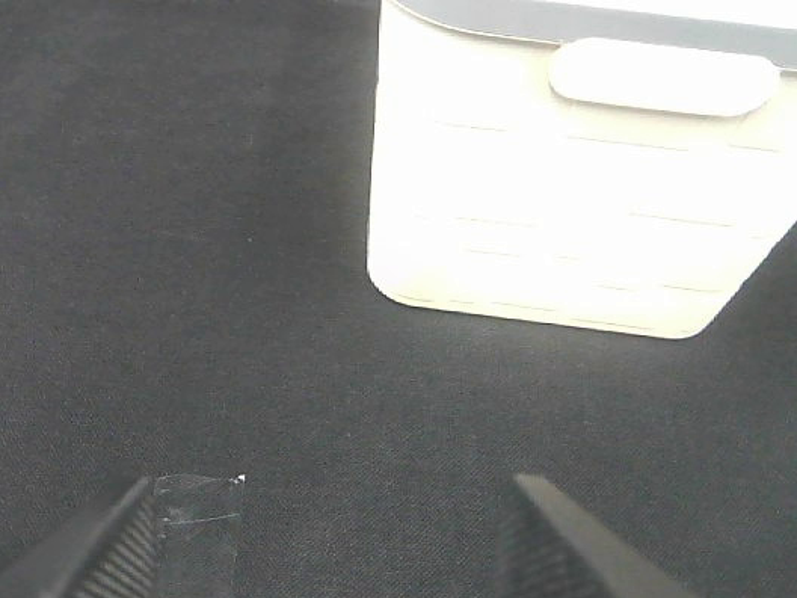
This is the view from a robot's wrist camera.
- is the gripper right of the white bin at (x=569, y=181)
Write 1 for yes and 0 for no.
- 0
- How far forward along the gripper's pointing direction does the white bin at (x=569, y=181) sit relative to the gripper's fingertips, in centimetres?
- 27.1 cm
